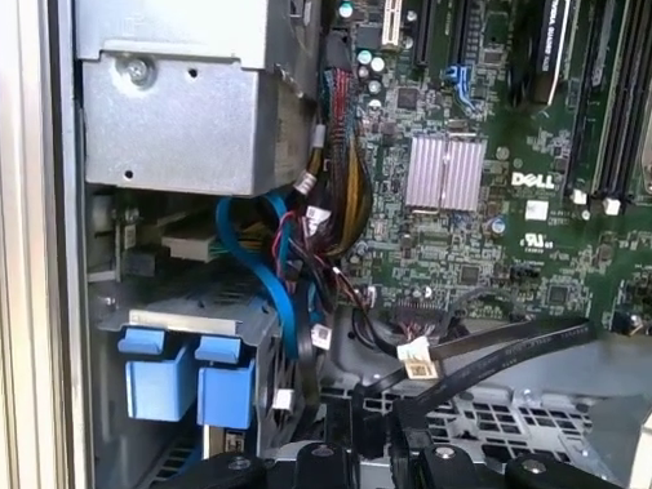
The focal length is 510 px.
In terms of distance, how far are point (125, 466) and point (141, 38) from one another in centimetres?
20.2

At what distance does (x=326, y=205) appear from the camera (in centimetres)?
31.6

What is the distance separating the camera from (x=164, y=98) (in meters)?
0.18

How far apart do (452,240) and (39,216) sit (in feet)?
0.76

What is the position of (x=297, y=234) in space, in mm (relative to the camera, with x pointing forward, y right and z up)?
(260, -14, 5)

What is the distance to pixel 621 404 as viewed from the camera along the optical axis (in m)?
0.28

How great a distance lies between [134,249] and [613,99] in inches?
10.64

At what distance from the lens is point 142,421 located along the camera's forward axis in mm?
266

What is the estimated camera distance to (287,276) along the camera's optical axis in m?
0.25

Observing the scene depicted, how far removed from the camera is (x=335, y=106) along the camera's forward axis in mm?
242

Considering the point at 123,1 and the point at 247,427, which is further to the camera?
the point at 247,427

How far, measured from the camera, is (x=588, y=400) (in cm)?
34.8

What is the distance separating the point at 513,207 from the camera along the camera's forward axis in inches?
12.44

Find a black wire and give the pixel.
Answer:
[501, 355]

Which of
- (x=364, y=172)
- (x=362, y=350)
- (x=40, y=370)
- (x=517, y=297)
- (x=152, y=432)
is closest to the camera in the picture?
(x=40, y=370)

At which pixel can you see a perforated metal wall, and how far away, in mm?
(500, 418), 327 mm

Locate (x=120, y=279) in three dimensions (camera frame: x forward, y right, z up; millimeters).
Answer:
(216, -87, -15)

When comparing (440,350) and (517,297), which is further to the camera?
(517,297)

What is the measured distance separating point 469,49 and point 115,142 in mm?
212
